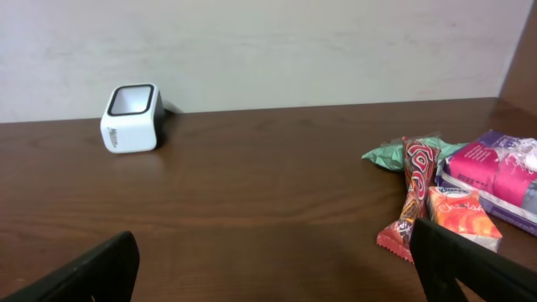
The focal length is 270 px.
Q: Which way is the red wrapper at (x=420, y=153) from the gripper, left or right?
A: Right
Q: Sideways adjustment for the white barcode scanner in millimeters?
A: Left: 215 mm
Q: Along the approach direction, how far is the green packet at (x=387, y=156) past the fingertips in millimeters?
A: Roughly 279 mm
Q: The small orange packet at (x=457, y=213) within 400 mm of the fingers' ends? Reply YES or NO.
A: YES
Q: How far ahead, along the approach direction, is the red wrapper at (x=420, y=153) from the gripper fingers in millimeters?
A: Roughly 238 mm
